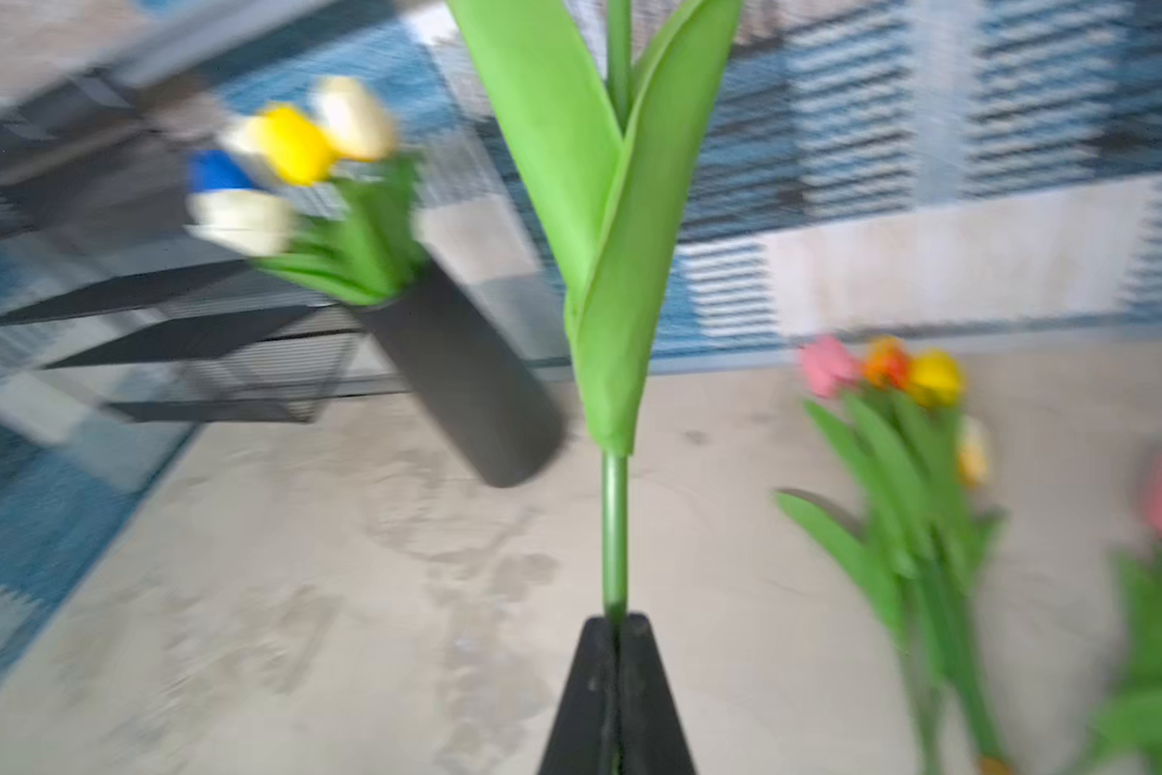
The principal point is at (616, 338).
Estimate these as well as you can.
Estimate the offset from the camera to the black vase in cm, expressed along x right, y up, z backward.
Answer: (-10.3, -4.4, -43.9)
